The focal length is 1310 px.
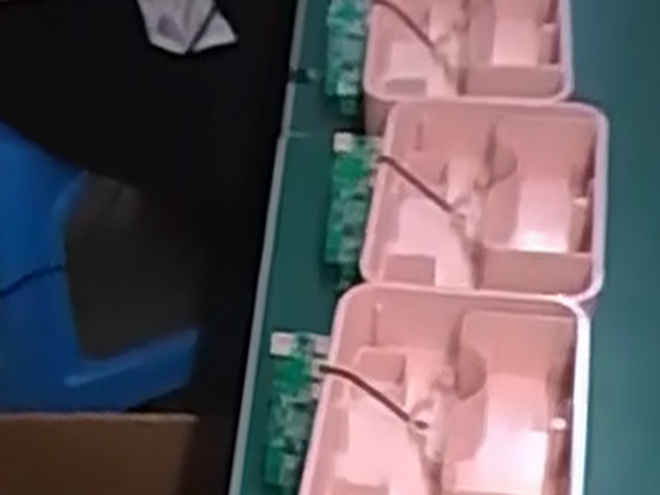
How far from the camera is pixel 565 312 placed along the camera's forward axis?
0.522m

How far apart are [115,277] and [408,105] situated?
113.7 centimetres

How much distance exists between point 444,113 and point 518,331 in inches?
5.52

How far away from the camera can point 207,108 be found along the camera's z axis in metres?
1.030

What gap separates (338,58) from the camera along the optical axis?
2.247 ft

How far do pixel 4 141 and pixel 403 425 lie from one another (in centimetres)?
72.2

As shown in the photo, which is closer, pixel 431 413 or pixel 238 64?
pixel 431 413

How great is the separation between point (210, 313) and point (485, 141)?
1046 millimetres

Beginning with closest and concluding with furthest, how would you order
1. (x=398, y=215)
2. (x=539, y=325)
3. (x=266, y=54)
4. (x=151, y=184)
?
(x=539, y=325), (x=398, y=215), (x=266, y=54), (x=151, y=184)

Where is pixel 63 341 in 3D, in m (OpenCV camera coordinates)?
(-0.264, 0.093, 1.278)

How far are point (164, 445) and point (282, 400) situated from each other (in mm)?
568

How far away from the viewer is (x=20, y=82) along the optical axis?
43.05 inches

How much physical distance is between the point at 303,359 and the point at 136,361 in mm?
915

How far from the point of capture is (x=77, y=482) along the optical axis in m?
1.124

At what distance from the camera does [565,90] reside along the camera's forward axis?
2.049ft

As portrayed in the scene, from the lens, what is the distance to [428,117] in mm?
626

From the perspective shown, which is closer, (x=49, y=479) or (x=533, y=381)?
(x=533, y=381)

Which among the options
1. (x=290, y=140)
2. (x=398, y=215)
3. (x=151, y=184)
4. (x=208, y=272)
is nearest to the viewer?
(x=398, y=215)

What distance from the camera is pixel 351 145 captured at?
605mm

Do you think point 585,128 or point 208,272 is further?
point 208,272

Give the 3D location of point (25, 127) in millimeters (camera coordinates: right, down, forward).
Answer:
(-261, -103, 1117)

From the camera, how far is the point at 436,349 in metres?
0.548

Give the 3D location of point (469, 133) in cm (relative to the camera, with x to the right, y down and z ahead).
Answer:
(6.5, -5.3, 63.1)
